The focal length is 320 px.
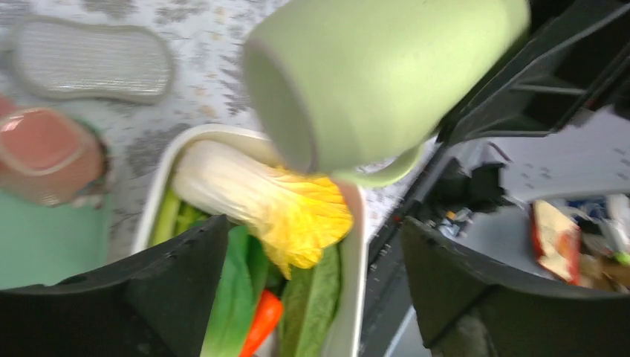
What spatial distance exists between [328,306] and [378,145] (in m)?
0.34

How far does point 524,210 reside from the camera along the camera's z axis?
89.3 cm

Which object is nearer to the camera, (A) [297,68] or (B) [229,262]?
(A) [297,68]

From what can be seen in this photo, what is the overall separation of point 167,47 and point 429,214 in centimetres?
53.7

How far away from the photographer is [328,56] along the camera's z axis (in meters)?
0.10

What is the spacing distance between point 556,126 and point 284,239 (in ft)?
0.91

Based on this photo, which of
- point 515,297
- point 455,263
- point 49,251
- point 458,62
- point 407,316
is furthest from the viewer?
point 407,316

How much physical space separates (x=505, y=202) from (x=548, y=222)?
52.2cm

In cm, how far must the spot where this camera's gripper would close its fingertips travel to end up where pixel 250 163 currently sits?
21.3

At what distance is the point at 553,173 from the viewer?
0.47 metres

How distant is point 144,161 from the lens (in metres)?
0.37

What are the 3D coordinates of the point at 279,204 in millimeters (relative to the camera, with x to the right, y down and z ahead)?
(-41, 25, 359)

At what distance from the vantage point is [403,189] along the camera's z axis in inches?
24.37

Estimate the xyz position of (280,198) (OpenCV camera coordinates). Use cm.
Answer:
(-4.1, 1.9, 36.0)

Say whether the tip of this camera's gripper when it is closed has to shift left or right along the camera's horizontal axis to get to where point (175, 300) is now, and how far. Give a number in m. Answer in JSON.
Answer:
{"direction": "left", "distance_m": 0.040}

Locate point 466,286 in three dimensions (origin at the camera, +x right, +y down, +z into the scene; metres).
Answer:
(0.040, 0.028, 0.084)

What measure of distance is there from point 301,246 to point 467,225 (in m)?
0.50

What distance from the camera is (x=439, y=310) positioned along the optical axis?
0.10 m

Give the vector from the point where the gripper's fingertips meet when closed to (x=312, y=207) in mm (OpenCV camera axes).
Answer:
(-3, 11, 228)

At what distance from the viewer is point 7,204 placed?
298 mm

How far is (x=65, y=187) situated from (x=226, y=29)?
303mm

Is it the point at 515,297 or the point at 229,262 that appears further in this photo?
the point at 229,262

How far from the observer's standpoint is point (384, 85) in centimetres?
10.6

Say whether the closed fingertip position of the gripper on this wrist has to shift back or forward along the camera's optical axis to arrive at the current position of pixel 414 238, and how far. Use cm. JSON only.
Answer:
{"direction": "back", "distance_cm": 2.1}

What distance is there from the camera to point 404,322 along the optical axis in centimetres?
56.5

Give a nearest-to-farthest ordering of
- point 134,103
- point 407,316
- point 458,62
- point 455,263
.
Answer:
point 455,263 → point 458,62 → point 134,103 → point 407,316

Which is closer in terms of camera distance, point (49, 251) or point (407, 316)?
point (49, 251)
